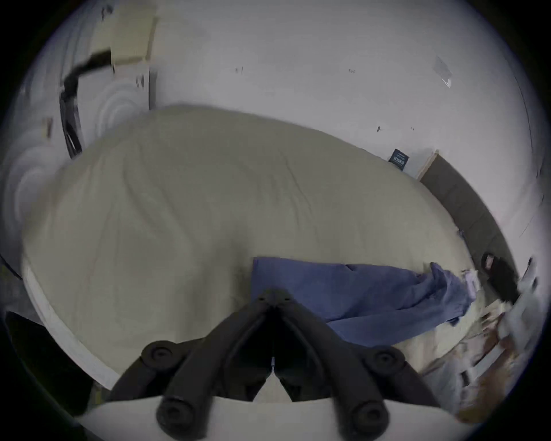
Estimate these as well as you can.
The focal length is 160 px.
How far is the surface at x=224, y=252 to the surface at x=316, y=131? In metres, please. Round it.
Roughly 0.91 m in a straight line.
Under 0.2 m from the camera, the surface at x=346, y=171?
no
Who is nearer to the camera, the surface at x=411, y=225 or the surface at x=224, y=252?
Pretty sure it's the surface at x=224, y=252.
